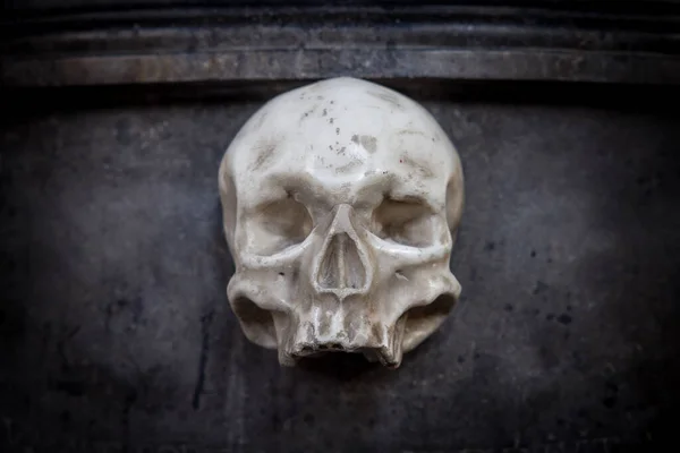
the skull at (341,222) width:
14.7 cm
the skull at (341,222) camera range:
73.0 cm
